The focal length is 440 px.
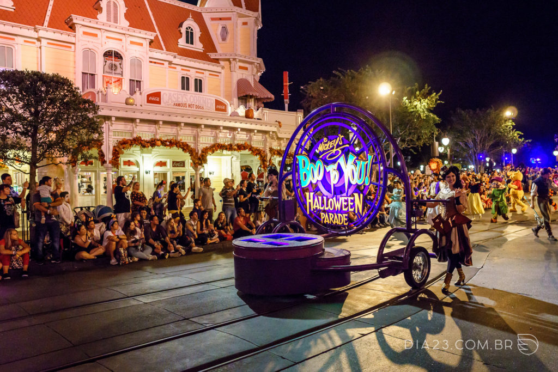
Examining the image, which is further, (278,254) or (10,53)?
(10,53)

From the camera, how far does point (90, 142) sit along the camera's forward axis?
11570 millimetres

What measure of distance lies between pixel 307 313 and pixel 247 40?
71.5ft

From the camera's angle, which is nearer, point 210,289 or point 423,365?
point 423,365

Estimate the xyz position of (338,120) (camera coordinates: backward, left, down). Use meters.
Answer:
(-7.78, -1.05, -1.17)

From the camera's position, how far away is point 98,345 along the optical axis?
4.57m

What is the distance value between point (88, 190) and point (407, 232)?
1562cm

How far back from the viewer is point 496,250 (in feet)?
32.1

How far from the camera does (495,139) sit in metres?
50.8

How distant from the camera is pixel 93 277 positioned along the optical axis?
800cm

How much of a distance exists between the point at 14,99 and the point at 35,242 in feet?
12.2

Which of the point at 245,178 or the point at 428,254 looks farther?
the point at 245,178

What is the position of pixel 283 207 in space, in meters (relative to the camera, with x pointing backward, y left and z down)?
(-8.23, -0.09, 0.41)

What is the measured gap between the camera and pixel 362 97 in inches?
1272

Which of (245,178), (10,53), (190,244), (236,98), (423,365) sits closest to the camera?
(423,365)

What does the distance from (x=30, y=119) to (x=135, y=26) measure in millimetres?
12910

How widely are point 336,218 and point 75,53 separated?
51.8 ft

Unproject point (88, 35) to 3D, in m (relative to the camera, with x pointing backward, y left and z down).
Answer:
(-18.81, 8.15, -6.43)

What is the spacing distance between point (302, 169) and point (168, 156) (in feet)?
46.3

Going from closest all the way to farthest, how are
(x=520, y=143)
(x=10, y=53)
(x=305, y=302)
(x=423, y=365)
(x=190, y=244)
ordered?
(x=423, y=365)
(x=305, y=302)
(x=190, y=244)
(x=10, y=53)
(x=520, y=143)

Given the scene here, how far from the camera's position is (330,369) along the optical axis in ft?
12.8

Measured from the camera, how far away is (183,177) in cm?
2189

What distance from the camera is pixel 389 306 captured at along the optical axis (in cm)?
578
